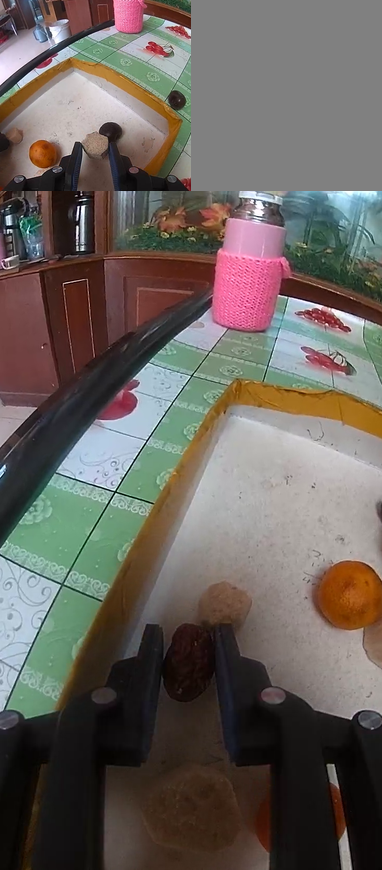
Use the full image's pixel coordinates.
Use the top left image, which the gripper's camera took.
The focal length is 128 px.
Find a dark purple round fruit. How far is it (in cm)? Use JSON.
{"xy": [111, 131], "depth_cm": 13.3}
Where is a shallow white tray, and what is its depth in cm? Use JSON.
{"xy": [173, 123], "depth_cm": 10.9}
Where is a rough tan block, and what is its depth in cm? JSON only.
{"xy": [95, 147], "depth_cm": 11.4}
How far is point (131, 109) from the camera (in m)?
0.161
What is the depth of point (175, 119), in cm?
10.6
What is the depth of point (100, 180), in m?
0.124
